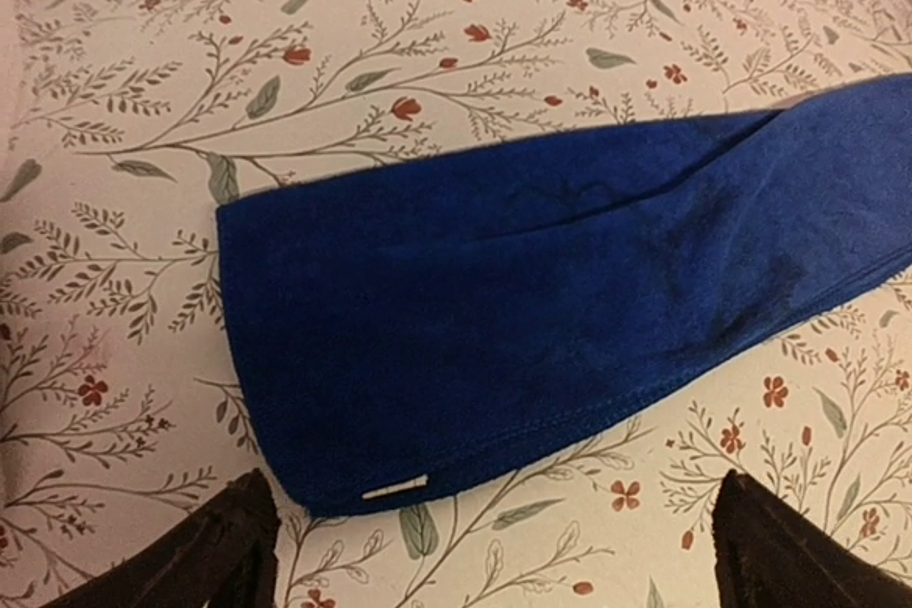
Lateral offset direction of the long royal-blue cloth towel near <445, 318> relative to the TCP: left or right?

left

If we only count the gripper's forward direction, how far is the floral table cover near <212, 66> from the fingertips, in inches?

8in along the approach axis.

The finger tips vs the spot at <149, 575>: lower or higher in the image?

The finger tips are higher in the image.

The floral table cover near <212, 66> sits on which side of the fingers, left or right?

Should be left.

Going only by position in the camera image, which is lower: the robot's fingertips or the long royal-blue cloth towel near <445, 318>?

The robot's fingertips are lower in the camera image.

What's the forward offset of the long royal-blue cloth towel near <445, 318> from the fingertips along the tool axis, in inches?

About 5in, forward only.

